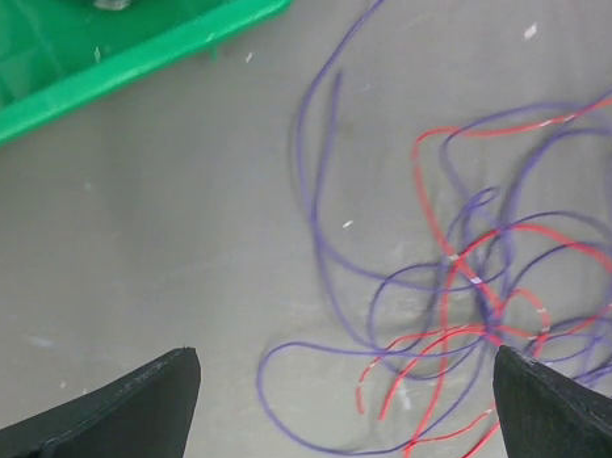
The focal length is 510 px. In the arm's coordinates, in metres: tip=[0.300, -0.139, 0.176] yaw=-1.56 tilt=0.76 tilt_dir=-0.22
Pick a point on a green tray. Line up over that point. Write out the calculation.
Green tray: pixel (9, 54)
Going straight down, the gripper lands at: (288, 292)
Gap right in the image ≈ -0.139 m
Gap up in the image ≈ 0.128 m
Image right, in the arm's axes = (cos(yaw), sin(yaw)) = (cos(-1.56), sin(-1.56)) = (0.011, -1.000)
Image up, in the arm's axes = (-sin(yaw), cos(yaw)) = (1.000, 0.011)
Move = gap right · image right + gap up · image up = -0.139 · (0.011, -1.000) + 0.128 · (1.000, 0.011) = (0.126, 0.140) m
Goal = tip + move = (0.300, -0.139) + (0.126, 0.140) = (0.426, 0.001) m
Distance to move = √(0.126² + 0.140²) = 0.188 m
Already lined up (within 0.02 m)? 0.188 ≥ 0.02, so no
